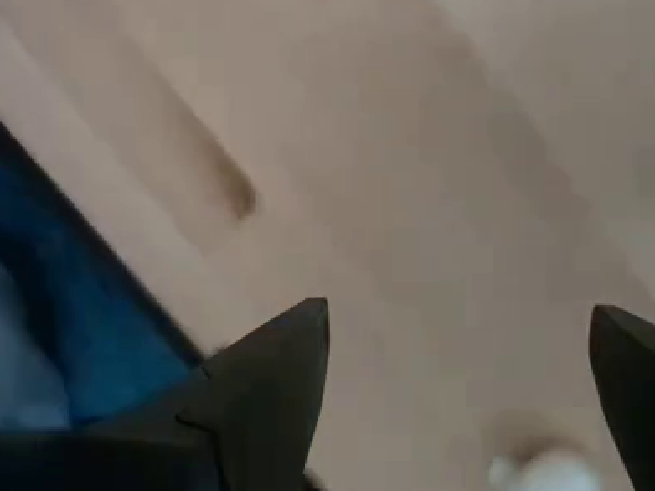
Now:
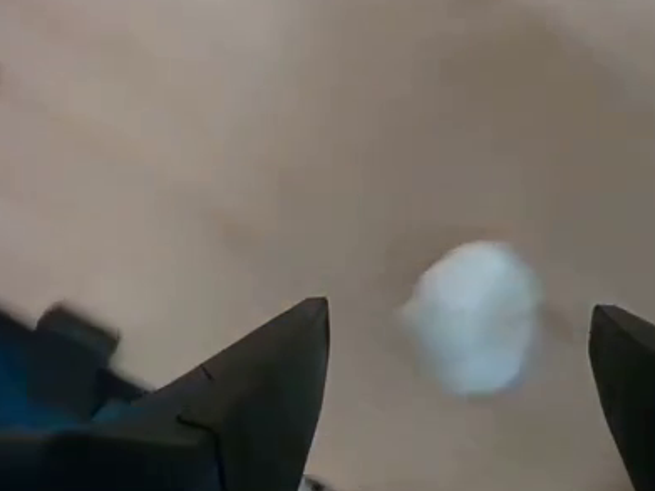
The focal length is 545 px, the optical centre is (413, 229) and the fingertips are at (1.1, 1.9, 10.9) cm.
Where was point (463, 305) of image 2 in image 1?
out of view
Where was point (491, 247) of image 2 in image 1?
[576, 455]
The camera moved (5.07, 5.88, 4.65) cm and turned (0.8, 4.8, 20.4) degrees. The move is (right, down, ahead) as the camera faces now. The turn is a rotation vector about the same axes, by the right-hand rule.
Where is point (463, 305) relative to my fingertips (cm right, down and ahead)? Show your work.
Same point in image 1: out of view, so can't triangulate
Depth by eye ≈ 14.2 cm
Right of the camera = (x − centre x) × depth / focal length = (463 − 413) × 14.2 / 545 = 1.3 cm
Down from the camera = (y − centre y) × depth / focal length = (305 − 229) × 14.2 / 545 = 2.0 cm
From the fingertips = (right, down, depth) − fingertips = (1.3, 2.0, 14.2) − (1.1, 1.9, 10.9) = (0.2, 0.1, 3.3) cm
If I closed now, would that point be between the fingertips? no
